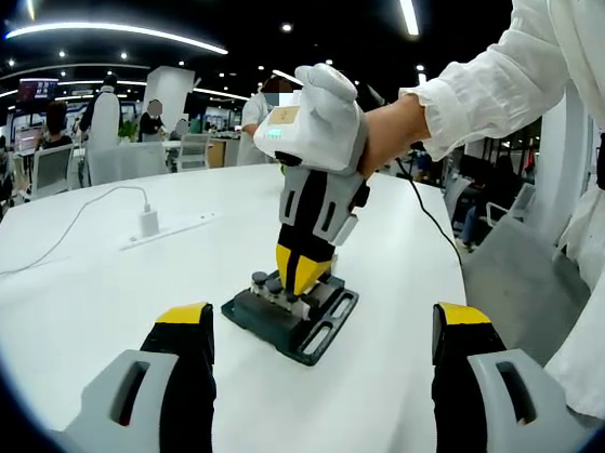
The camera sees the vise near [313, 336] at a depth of 25.3 cm.
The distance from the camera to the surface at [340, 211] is 18.9 cm.
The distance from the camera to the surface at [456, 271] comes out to 43.2 cm.
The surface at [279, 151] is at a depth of 15.6 cm.
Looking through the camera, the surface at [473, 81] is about 14.8 cm away.
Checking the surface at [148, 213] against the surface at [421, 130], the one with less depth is the surface at [421, 130].
